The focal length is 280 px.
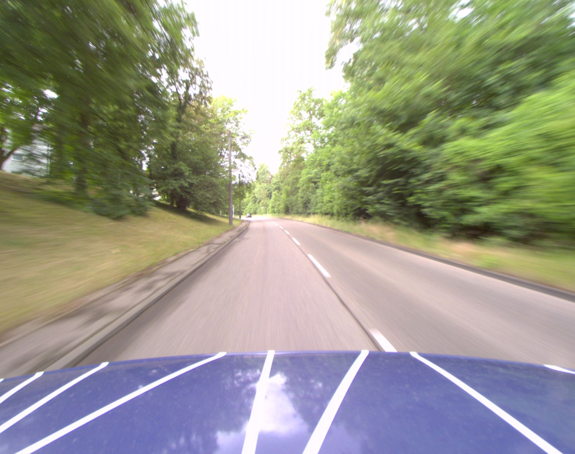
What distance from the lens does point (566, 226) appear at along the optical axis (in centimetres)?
609

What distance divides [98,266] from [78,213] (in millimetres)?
4695

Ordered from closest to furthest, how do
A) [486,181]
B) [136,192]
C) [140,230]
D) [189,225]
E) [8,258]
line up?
[8,258]
[486,181]
[140,230]
[136,192]
[189,225]

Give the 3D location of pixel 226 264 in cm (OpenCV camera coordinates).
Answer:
(-198, 120, 885)

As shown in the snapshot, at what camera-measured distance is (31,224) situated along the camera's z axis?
7084mm

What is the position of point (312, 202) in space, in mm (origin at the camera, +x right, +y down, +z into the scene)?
(3090, -3208, 35109)

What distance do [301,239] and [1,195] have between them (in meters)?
12.6

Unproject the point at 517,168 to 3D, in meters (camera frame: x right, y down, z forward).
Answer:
(5.85, -1.51, 7.37)

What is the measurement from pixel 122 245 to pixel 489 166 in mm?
11091

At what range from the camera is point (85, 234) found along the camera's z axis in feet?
26.4

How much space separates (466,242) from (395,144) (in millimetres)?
4429

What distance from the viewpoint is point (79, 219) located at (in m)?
9.12

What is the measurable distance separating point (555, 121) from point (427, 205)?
3694mm

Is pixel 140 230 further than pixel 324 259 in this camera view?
Yes

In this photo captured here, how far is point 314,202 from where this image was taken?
32.4 meters

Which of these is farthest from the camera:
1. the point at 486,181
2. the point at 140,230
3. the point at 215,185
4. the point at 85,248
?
the point at 215,185

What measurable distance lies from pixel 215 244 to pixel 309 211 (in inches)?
904

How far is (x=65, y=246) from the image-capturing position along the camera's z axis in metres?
6.85

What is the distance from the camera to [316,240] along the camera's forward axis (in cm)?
1494

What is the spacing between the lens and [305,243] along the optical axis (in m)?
13.7

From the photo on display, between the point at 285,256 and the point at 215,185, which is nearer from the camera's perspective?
the point at 285,256

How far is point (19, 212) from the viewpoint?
25.0ft
